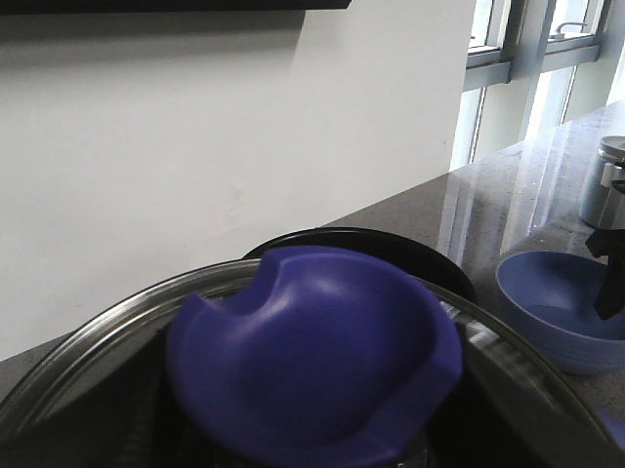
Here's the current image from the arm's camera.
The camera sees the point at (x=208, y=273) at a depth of 181 mm.
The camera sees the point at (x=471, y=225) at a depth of 710 mm.
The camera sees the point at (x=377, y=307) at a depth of 113 mm.
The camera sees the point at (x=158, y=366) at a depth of 99 mm.
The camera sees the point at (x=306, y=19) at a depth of 535 mm.
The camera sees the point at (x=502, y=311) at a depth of 468 mm.
